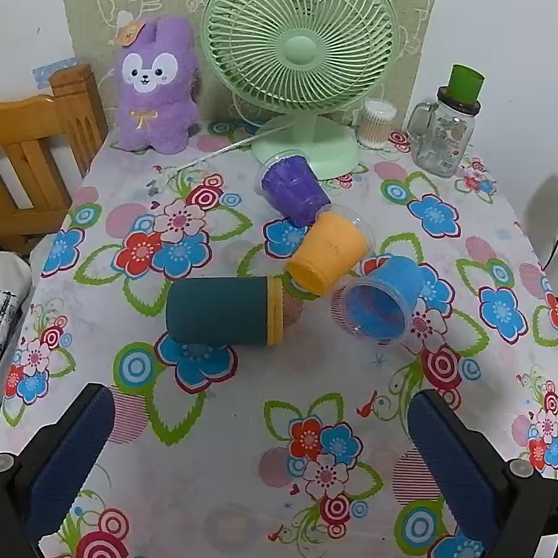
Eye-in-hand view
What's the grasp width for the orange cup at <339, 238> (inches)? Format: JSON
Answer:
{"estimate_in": 2.4}
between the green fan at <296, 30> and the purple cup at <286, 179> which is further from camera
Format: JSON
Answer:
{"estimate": "purple cup"}
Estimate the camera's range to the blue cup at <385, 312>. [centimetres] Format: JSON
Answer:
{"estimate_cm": 36.3}
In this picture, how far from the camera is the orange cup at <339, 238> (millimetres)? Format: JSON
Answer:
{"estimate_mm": 371}
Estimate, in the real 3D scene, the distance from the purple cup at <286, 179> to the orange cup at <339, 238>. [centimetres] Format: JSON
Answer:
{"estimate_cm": 11.2}
